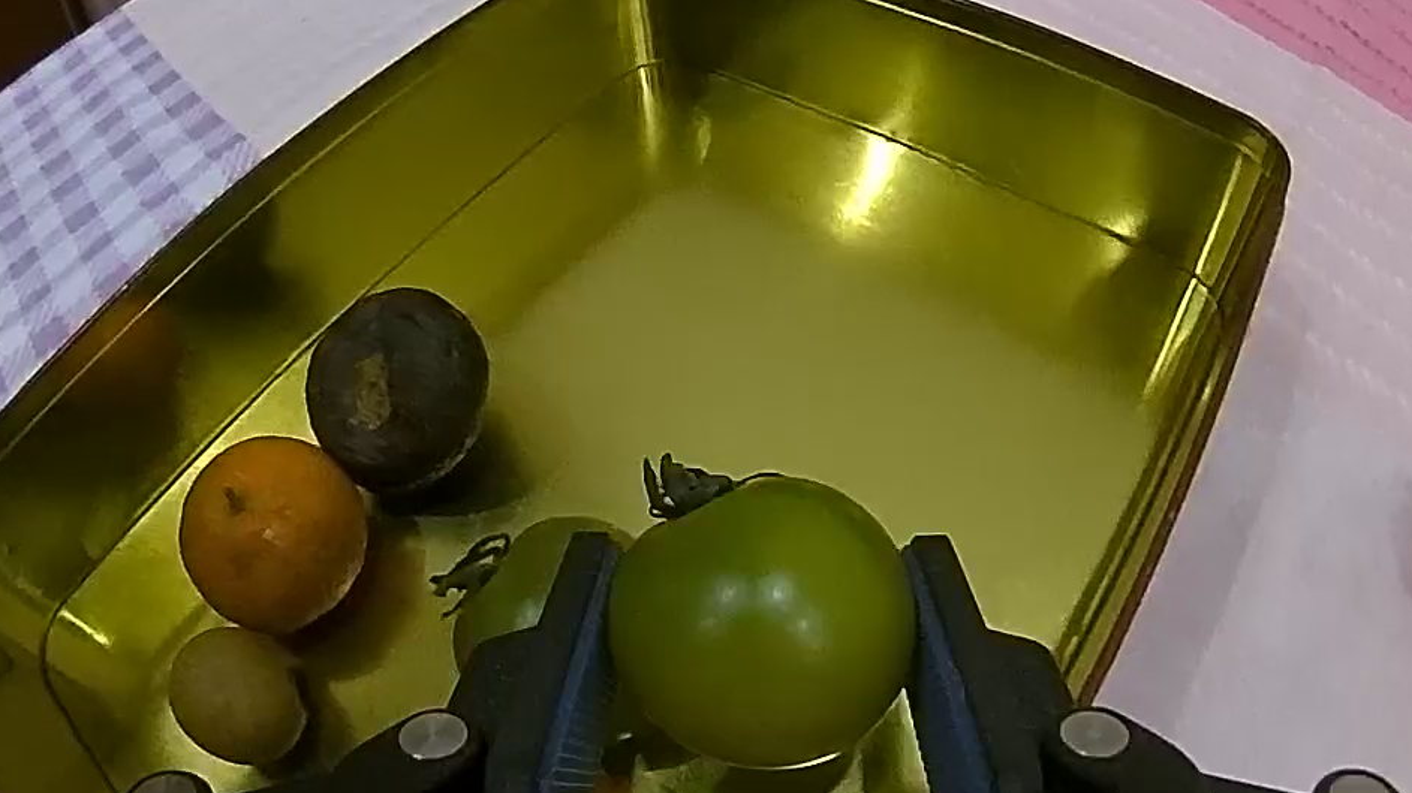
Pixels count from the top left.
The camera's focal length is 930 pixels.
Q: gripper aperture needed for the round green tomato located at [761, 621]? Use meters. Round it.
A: 0.04 m.
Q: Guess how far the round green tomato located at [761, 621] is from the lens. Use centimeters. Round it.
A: 9 cm.
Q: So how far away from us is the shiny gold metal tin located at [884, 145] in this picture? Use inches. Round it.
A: 9 in.
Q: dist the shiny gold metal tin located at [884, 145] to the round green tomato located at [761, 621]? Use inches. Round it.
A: 6 in.
